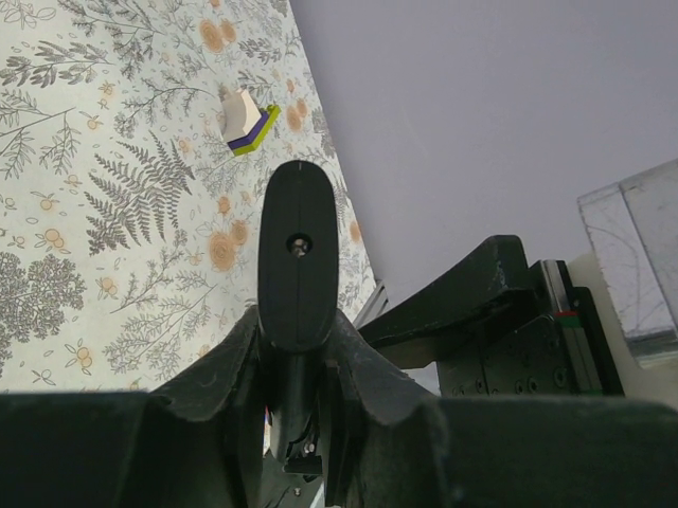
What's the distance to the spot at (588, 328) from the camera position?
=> It's 14.7 centimeters away.
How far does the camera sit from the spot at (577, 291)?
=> 15.4 centimeters, roughly.
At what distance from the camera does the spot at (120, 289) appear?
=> 38.4 centimeters, roughly.
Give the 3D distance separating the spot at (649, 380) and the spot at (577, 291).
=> Approximately 3.4 centimeters.
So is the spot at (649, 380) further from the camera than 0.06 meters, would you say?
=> Yes.
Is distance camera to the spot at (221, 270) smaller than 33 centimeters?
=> No.
